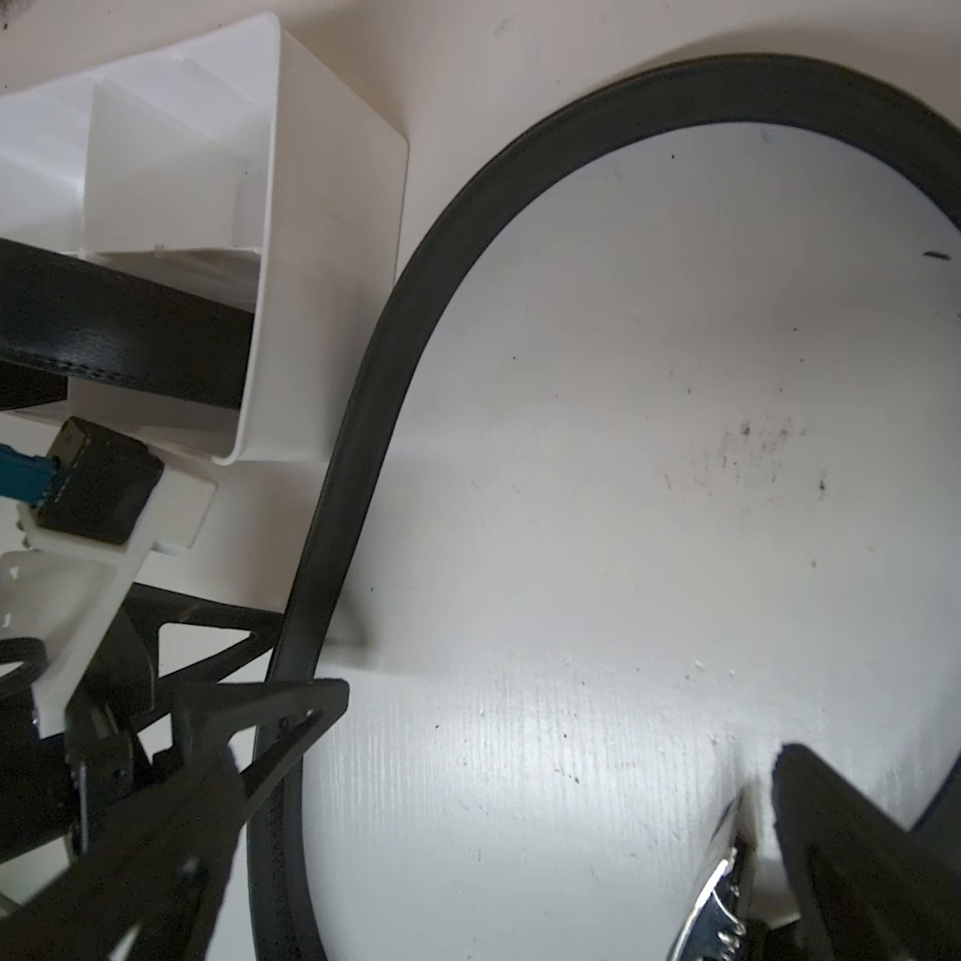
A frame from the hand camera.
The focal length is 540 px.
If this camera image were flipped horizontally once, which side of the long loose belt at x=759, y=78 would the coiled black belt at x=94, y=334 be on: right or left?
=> right
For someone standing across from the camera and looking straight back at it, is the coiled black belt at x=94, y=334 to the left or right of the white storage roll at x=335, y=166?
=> right
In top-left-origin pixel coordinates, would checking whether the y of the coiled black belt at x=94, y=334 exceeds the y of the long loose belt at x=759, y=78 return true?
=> yes
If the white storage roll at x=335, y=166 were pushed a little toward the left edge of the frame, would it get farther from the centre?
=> yes
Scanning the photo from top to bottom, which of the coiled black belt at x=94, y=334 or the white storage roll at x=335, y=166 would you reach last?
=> the coiled black belt
